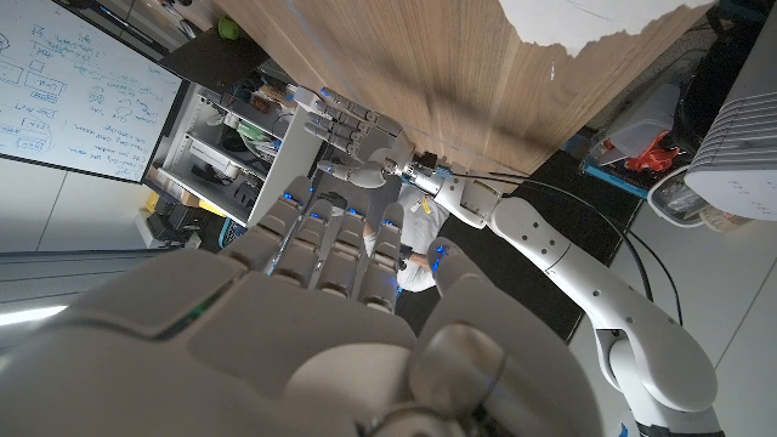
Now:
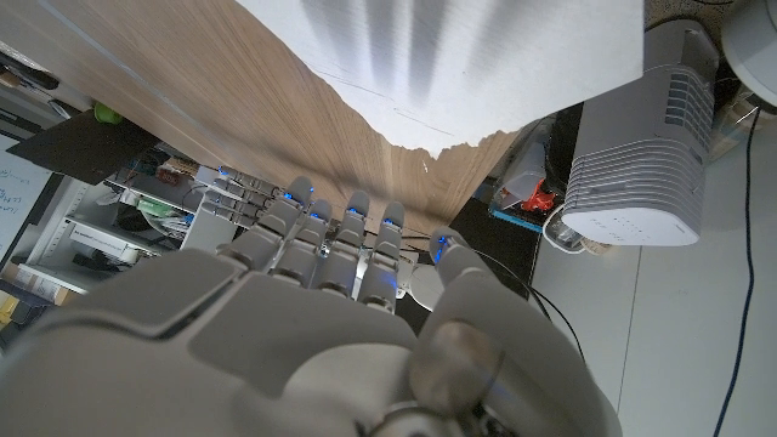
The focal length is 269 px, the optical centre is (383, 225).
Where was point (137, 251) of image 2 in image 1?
[237, 169]
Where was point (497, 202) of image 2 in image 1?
[593, 157]
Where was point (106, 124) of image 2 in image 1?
[226, 40]
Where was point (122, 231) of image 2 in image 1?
[225, 150]
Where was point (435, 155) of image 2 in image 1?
[574, 52]
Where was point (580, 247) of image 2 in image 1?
[698, 220]
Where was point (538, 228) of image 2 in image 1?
[642, 193]
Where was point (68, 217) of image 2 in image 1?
[188, 134]
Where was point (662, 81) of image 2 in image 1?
out of view
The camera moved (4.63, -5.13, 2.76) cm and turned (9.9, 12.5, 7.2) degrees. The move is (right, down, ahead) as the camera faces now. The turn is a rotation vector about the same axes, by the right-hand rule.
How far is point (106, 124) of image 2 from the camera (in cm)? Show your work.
Match in image 1: (226, 40)
Lens distortion: small, but non-square pixels can throw off triangulation
Depth ≈ 70.1 cm
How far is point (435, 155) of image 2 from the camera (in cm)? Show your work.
Match in image 1: (574, 52)
Lens distortion: small, but non-square pixels can throw off triangulation
Depth ≈ 28.1 cm
